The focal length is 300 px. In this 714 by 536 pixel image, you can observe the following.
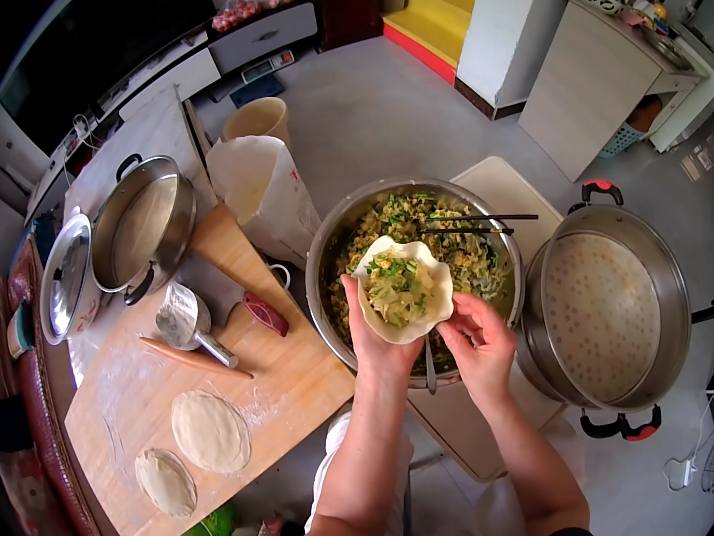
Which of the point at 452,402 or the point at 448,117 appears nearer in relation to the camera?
the point at 452,402

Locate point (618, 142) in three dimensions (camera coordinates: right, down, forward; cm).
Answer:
(117.1, -63.5, 89.0)

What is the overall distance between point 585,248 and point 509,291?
7.55 inches

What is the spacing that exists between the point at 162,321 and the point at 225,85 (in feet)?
5.18

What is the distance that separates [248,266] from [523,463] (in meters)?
0.55

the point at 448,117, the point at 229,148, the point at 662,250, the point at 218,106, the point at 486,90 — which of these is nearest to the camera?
the point at 662,250

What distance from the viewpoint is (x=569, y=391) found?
34.7 centimetres

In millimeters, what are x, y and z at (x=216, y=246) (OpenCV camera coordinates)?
(-294, -48, 571)

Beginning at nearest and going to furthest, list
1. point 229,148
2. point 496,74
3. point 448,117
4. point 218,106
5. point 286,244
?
1. point 229,148
2. point 286,244
3. point 496,74
4. point 448,117
5. point 218,106

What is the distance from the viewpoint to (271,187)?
62.1 cm

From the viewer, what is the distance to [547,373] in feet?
1.18

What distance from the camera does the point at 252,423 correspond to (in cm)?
44.6

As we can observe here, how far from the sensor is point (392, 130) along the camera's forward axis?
4.073 ft

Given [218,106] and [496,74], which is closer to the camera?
[496,74]

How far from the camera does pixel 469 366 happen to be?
0.961ft

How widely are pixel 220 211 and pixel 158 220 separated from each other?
0.647 ft

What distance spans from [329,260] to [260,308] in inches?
5.74

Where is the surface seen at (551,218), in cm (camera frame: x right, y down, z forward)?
(40.5, -11.4, 52.6)

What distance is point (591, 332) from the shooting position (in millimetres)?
379

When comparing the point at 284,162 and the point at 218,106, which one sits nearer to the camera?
the point at 284,162

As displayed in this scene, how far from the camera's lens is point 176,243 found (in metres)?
0.57

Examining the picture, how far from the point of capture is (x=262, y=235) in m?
0.70

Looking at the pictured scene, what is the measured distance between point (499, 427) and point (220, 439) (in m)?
0.46
